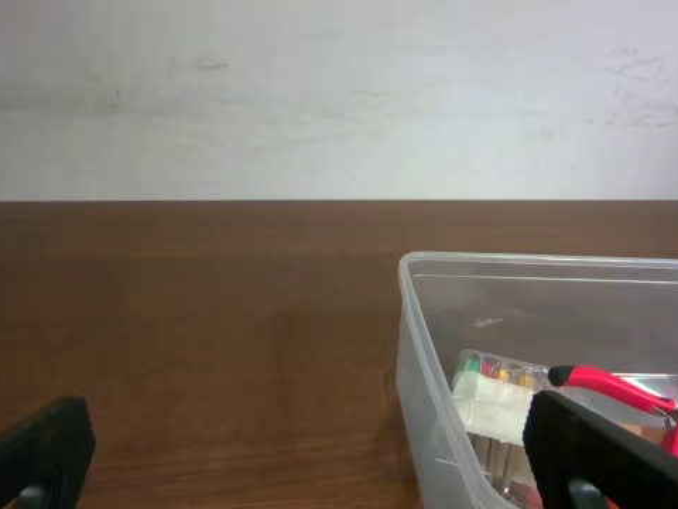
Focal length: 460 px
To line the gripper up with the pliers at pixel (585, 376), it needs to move 17.5 centimeters right.
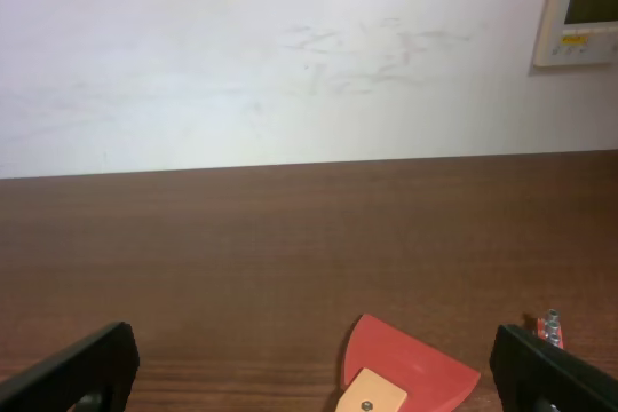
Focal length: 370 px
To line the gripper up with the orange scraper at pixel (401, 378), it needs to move 6.3 centimeters right.
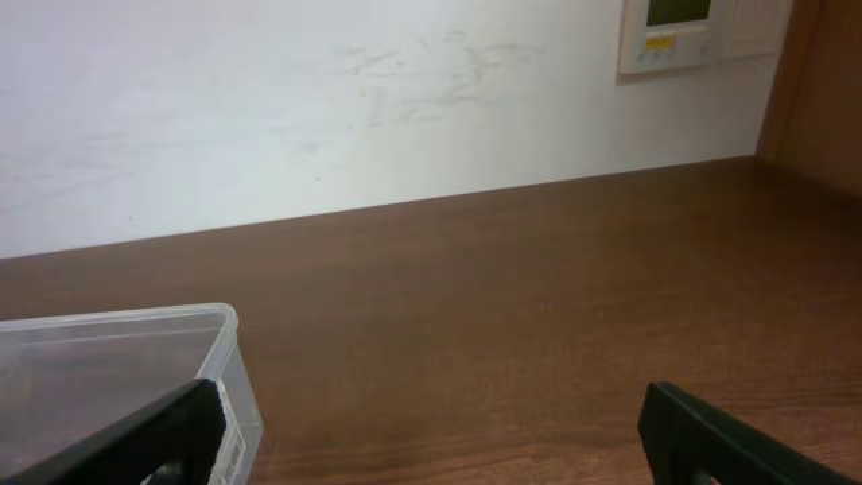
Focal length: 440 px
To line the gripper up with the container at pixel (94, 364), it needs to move 21.5 centimeters left.
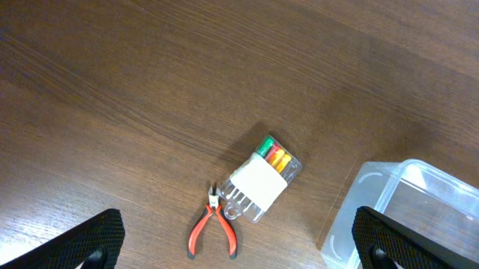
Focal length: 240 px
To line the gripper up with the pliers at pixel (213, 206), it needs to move 3.9 centimeters left.
